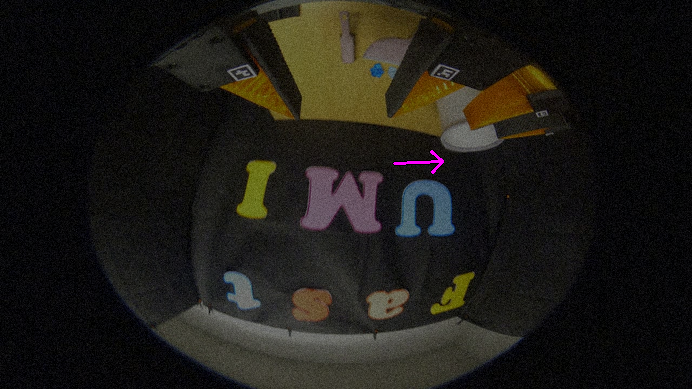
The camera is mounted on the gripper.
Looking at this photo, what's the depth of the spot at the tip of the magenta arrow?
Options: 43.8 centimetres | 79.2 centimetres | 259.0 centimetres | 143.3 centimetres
79.2 centimetres

